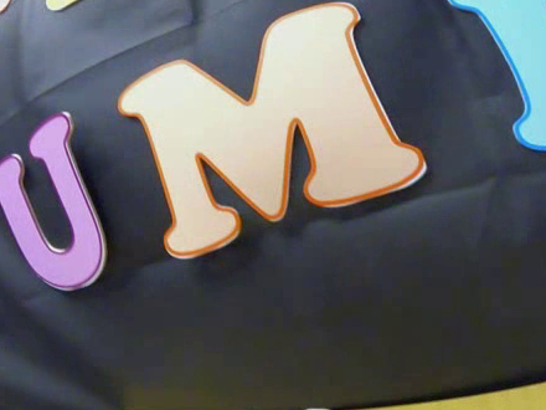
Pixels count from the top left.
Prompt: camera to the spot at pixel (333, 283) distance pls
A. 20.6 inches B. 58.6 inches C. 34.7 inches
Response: A. 20.6 inches

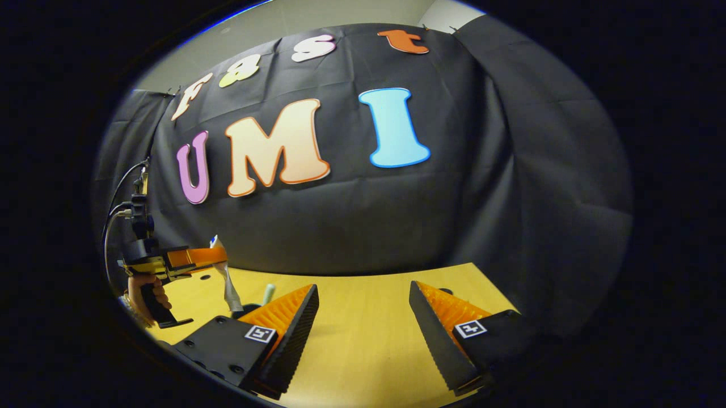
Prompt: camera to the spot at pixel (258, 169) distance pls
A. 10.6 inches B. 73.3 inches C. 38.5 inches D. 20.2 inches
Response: D. 20.2 inches

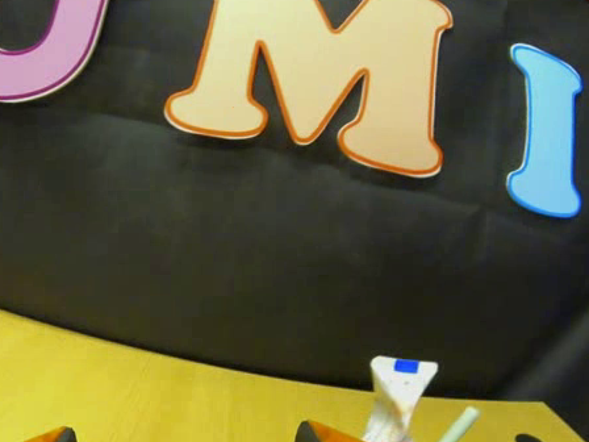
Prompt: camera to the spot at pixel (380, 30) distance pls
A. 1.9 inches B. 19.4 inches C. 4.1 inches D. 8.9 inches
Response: B. 19.4 inches

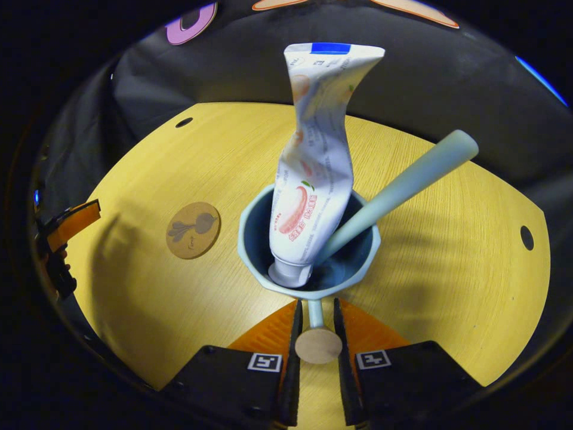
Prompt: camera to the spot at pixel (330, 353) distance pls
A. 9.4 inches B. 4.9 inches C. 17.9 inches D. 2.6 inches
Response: D. 2.6 inches

